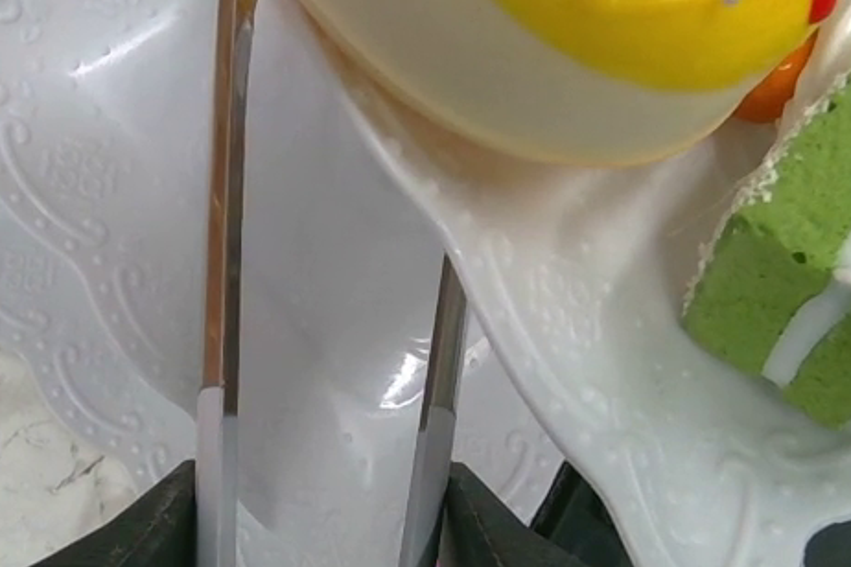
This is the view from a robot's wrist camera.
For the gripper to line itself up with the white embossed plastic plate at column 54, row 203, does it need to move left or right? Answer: Left
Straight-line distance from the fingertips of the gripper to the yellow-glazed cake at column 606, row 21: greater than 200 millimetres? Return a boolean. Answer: False
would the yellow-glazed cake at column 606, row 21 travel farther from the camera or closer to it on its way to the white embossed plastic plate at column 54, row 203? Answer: Farther
